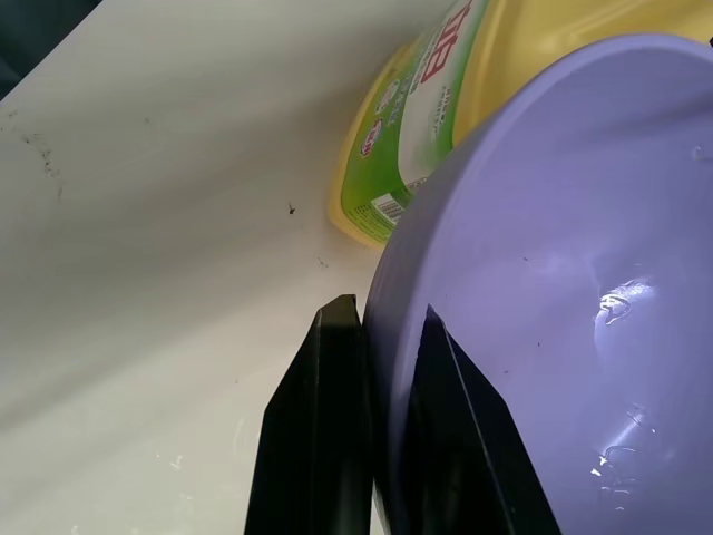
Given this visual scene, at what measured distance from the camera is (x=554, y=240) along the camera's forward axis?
0.439 feet

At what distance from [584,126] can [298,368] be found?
9.1 cm

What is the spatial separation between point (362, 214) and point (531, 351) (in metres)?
0.122

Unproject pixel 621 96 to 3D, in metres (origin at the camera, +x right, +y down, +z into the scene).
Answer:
(0.059, -0.037, 0.095)

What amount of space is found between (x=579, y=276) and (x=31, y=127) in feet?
0.880

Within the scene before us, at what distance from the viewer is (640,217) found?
13.7 centimetres

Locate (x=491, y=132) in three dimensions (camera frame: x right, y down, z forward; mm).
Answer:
(22, -21, 68)

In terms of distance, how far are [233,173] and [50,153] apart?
9.5 cm

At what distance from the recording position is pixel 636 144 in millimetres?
117

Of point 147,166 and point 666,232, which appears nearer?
point 666,232

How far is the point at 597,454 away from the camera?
0.148 meters

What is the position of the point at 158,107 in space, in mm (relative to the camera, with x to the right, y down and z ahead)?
(-111, -92, 253)

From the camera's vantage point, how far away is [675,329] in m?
0.149

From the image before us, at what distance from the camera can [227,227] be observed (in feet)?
0.856

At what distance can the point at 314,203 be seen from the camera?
0.923 feet

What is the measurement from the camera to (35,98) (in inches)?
9.08

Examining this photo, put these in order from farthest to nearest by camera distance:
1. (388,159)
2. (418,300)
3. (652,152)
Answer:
(388,159), (652,152), (418,300)

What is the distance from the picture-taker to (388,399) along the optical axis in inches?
2.60

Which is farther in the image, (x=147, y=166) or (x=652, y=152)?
(x=147, y=166)

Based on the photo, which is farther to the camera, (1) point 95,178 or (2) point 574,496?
(1) point 95,178

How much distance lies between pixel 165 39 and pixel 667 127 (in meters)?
0.260

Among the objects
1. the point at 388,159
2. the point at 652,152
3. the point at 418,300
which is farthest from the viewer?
the point at 388,159

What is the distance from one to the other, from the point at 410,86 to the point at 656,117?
0.421ft
